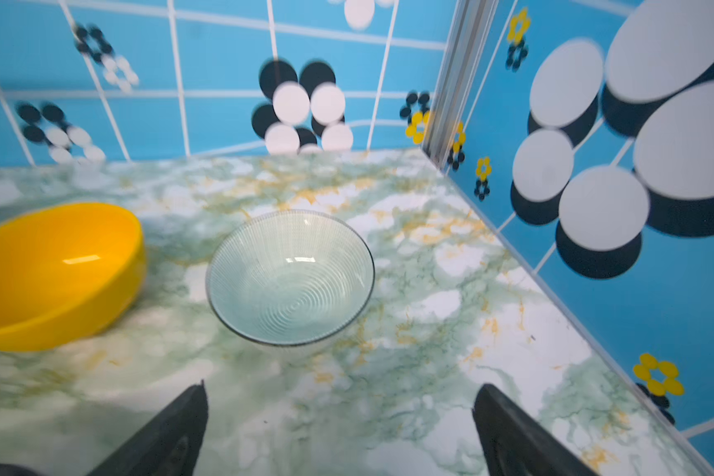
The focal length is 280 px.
The yellow bowl @ (37, 274) closer than 5 in to the fingertips?

No

